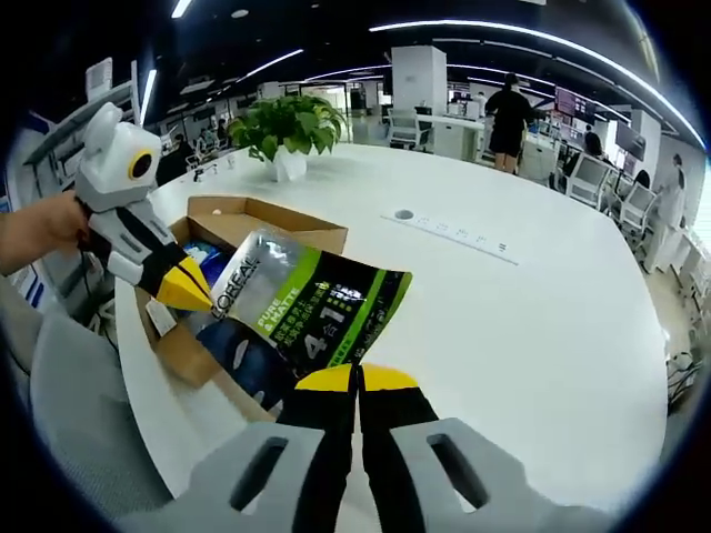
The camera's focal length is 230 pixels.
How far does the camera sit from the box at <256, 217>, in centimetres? about 47.3 centimetres
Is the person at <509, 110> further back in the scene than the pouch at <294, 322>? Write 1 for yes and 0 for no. 1
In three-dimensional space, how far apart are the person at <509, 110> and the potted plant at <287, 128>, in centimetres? about 237.2 centimetres
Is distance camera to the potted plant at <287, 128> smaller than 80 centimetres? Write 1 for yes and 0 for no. 1
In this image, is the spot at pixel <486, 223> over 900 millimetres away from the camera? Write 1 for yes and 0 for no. 0
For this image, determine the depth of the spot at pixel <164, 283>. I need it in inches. about 5.1 inches
